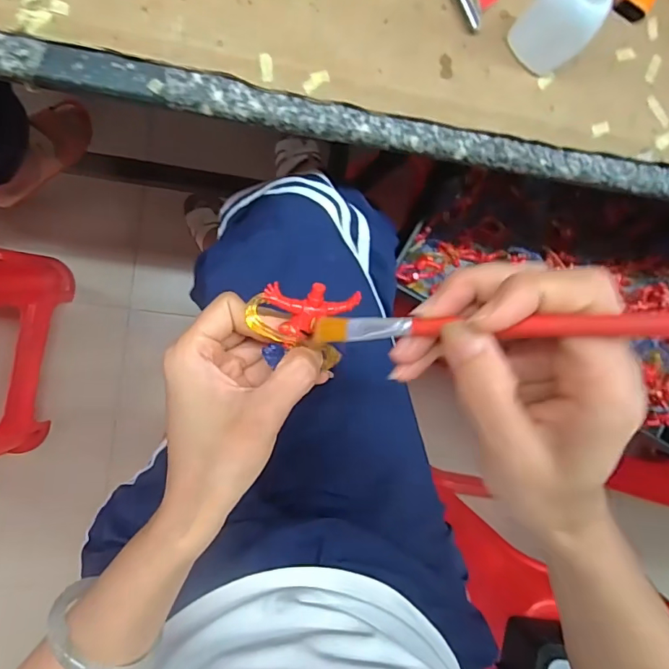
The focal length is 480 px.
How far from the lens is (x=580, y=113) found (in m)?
0.370

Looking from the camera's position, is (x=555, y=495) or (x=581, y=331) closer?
(x=581, y=331)

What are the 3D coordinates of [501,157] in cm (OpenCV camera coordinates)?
(12.3, -13.5, 36.9)

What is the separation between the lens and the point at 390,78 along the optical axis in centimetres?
33.7

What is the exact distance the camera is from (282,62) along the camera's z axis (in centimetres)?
32.0

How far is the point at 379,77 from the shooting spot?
0.335 m

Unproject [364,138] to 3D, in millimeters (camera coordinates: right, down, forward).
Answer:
(20, -143, 345)

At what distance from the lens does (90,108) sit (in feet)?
2.682

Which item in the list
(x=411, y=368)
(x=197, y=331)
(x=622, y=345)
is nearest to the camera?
(x=622, y=345)

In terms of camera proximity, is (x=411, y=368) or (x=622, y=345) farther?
(x=411, y=368)

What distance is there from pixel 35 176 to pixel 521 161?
2.616 ft

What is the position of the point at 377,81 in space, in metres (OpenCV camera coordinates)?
(0.028, -0.179, 0.335)

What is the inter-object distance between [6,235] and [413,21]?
112.5cm

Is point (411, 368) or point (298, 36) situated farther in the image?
point (298, 36)

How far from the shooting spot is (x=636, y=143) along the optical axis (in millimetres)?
382

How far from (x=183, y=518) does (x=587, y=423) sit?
0.177m

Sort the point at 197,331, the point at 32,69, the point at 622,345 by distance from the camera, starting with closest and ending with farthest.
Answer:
the point at 622,345, the point at 197,331, the point at 32,69

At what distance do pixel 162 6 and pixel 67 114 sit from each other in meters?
0.644

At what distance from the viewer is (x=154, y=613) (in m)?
0.250

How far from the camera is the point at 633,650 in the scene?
10.48 inches

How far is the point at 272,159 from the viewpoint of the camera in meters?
0.924

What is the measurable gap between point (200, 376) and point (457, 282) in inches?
5.04

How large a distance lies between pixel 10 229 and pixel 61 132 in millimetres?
404
